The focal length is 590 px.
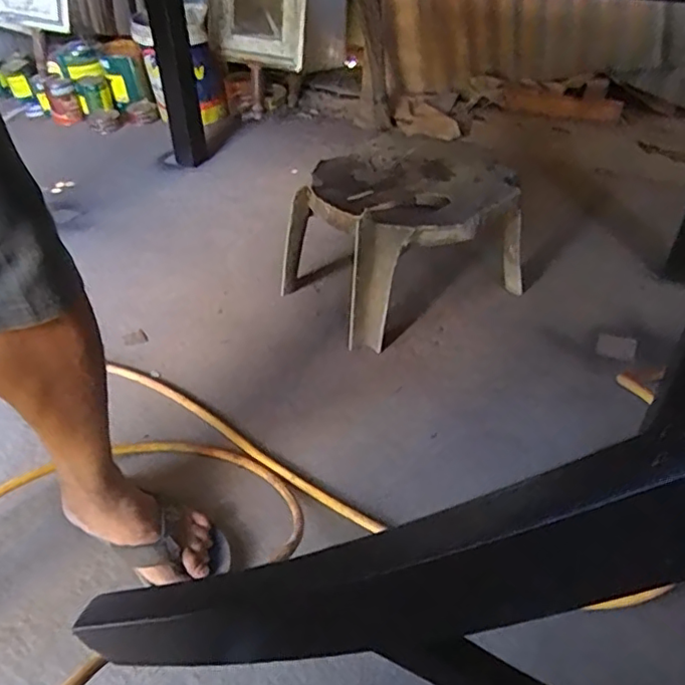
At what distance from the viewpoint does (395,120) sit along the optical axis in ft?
6.270

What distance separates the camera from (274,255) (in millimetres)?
1427

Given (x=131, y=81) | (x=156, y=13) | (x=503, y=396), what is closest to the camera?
(x=503, y=396)

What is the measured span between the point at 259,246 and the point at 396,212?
48.0 centimetres

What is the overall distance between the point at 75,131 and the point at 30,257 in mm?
1763

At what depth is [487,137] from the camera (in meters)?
1.750

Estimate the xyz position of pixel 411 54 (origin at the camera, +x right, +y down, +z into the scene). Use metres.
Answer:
(0.231, -0.968, 1.975)

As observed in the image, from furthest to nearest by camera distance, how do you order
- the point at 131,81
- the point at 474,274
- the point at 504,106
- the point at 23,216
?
1. the point at 131,81
2. the point at 504,106
3. the point at 474,274
4. the point at 23,216

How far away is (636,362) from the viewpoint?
1.081 metres

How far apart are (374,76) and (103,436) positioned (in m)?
1.686

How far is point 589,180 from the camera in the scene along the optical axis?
154.5cm

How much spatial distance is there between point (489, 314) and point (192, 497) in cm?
69.5

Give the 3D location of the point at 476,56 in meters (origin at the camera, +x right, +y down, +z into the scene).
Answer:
(0.441, -0.940, 1.931)

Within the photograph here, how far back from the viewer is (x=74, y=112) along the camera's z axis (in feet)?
6.648

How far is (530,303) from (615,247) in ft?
1.101

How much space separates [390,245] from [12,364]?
2.075 feet

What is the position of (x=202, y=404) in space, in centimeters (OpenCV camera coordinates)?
(-23.9, 10.5, 100.2)

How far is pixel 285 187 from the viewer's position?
5.699 feet

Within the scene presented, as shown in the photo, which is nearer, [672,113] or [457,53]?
[672,113]

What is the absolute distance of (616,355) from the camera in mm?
1104

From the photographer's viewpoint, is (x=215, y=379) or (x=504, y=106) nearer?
(x=215, y=379)

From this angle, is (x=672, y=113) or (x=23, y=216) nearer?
(x=23, y=216)

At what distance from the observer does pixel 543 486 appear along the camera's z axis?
225mm
